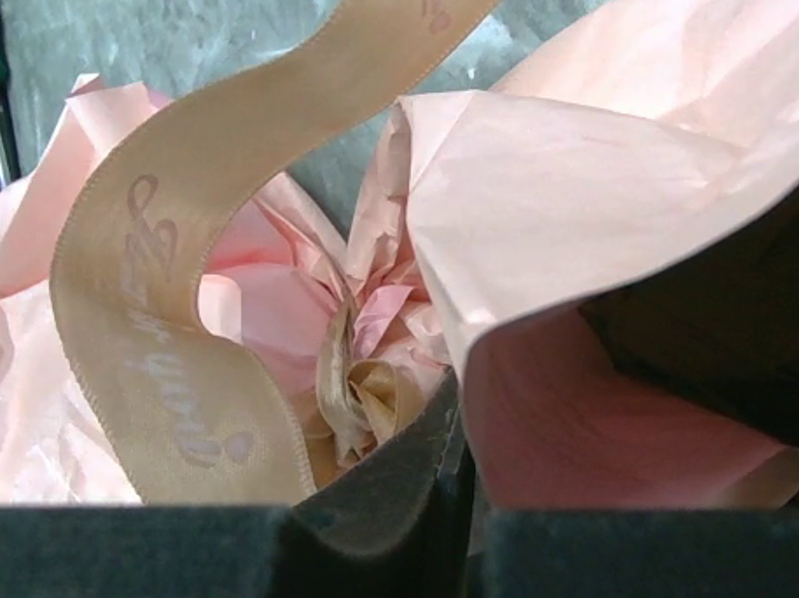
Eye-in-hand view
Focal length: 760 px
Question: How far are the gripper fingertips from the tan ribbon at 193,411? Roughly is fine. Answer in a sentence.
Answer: From the end effector fingertips to the tan ribbon at 193,411 it is 5 cm.

